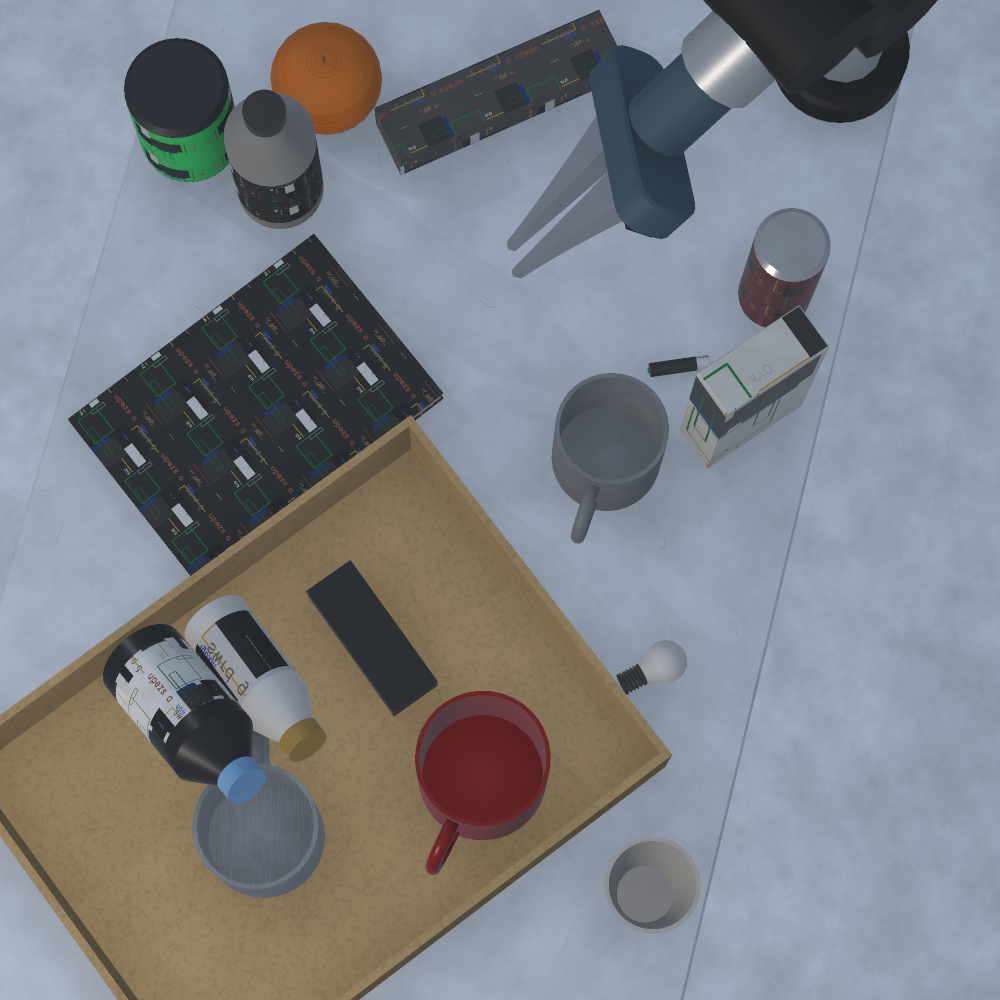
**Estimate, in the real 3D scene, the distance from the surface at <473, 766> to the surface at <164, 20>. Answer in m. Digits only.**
1.06

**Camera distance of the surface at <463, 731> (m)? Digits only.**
2.06

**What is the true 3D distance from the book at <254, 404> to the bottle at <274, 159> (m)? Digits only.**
0.19

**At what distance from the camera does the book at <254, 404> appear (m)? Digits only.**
2.10

